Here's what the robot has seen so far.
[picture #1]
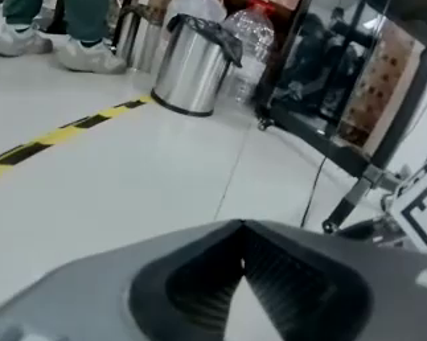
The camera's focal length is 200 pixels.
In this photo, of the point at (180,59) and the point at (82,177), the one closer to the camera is the point at (82,177).
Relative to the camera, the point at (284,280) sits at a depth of eight centimetres.
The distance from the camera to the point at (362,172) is forty-five centimetres.
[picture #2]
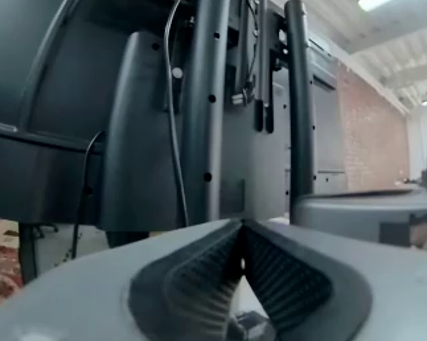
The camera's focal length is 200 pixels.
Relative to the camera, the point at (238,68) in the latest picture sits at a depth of thirty centimetres.
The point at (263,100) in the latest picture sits thirty-three centimetres from the camera.
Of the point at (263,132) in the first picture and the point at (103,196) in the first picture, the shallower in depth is the point at (103,196) in the first picture.
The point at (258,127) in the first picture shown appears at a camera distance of seventy-five centimetres.
